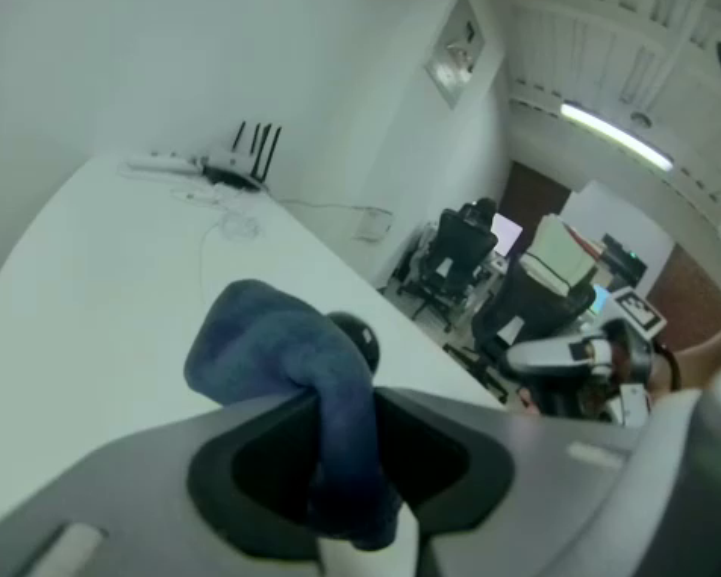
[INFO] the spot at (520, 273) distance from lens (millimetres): 1074
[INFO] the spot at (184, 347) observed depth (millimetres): 187
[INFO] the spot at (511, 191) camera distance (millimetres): 3678
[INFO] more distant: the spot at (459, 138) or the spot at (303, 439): spot at (459, 138)
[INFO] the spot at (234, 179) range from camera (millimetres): 594
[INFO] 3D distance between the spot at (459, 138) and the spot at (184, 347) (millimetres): 1915
